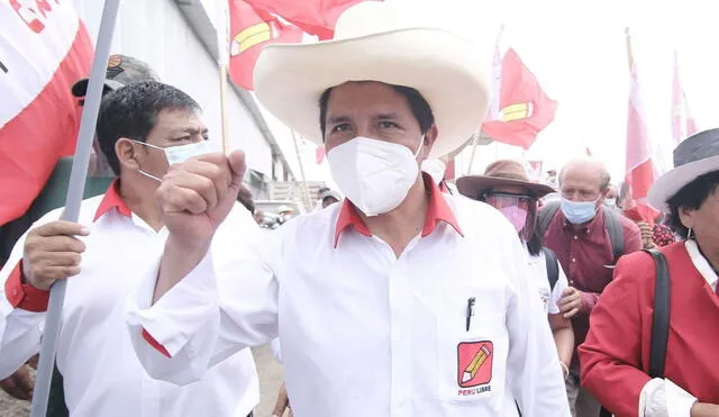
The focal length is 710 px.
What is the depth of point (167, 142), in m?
1.43
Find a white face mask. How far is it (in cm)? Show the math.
Position in the image: (374, 173)
Endpoints: (329, 164), (416, 180)
Size in pixels = √((416 − 329)² + (180 − 164)²) = 88 px
Physical size ≈ 14.7 cm
Depth = focal length × physical size ÷ size in pixels = 710 × 14.7 ÷ 88 = 118.6 cm
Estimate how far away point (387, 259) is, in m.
1.16
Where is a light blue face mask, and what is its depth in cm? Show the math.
Position in the image: (179, 153)
Endpoints: (138, 170), (209, 145)
Size in pixels = √((209 − 138)² + (170 − 145)²) = 75 px
Physical size ≈ 14.8 cm
Depth = focal length × physical size ÷ size in pixels = 710 × 14.8 ÷ 75 = 140.1 cm
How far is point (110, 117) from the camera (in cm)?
147.7
